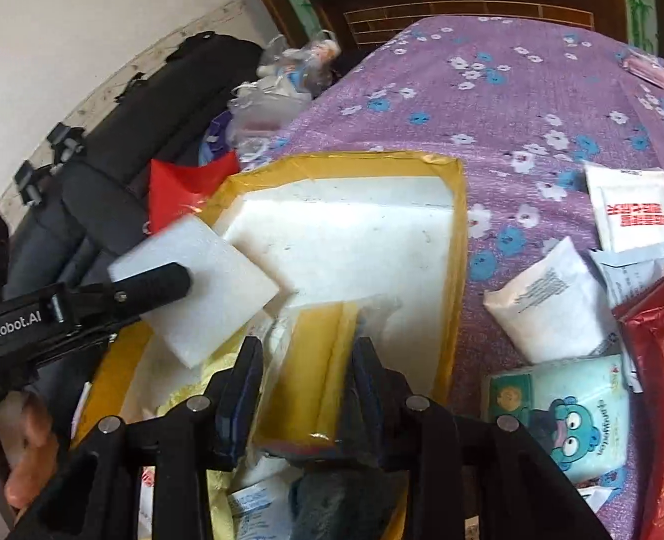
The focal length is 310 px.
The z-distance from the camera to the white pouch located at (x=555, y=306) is 128 mm.
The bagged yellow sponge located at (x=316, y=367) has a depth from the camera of 115 mm.
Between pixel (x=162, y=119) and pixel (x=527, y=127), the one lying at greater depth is pixel (x=162, y=119).
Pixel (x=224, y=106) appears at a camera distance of 994 mm.
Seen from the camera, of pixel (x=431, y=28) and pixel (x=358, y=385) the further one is pixel (x=431, y=28).
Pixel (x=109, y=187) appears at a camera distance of 761 mm.
